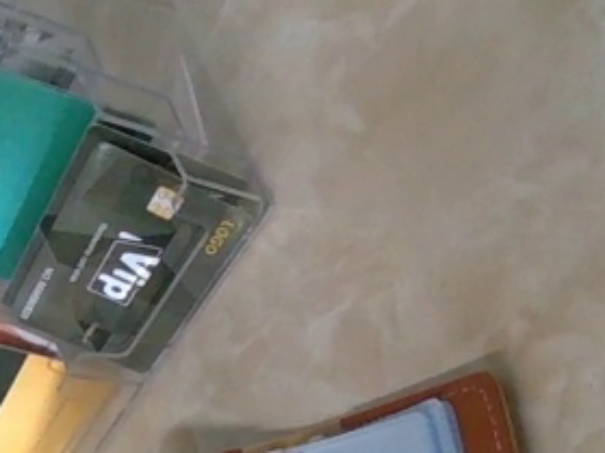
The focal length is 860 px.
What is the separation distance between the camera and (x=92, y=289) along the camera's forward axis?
0.30 metres

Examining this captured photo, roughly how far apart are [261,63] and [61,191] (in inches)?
3.04

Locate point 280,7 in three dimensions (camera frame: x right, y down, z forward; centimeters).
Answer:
(-0.7, -7.1, 28.5)

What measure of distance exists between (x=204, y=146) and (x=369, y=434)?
0.11 meters

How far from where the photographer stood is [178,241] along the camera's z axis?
28.5 centimetres

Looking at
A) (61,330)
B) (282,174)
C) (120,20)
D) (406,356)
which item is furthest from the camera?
(120,20)

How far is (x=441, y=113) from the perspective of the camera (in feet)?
0.74

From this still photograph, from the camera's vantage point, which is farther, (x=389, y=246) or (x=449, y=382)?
(x=389, y=246)

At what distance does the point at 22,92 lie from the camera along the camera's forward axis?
269 mm

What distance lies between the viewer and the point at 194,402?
301mm

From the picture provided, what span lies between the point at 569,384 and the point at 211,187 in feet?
0.43

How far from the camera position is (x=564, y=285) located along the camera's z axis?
0.626ft

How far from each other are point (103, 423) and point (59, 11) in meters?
0.20

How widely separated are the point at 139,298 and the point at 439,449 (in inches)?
5.38

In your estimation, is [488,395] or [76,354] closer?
[488,395]

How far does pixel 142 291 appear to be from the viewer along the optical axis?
11.74 inches

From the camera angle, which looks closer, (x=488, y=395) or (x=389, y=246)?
(x=488, y=395)

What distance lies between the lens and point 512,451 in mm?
188

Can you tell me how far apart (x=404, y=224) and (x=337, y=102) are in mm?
48

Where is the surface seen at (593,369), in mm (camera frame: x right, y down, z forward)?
(64, 31, 183)

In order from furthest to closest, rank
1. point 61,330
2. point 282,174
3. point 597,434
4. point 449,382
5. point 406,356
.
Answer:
point 61,330 → point 282,174 → point 406,356 → point 449,382 → point 597,434

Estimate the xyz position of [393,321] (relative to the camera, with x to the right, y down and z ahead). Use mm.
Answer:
(25, 26, 231)

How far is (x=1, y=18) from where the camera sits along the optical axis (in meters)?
0.27
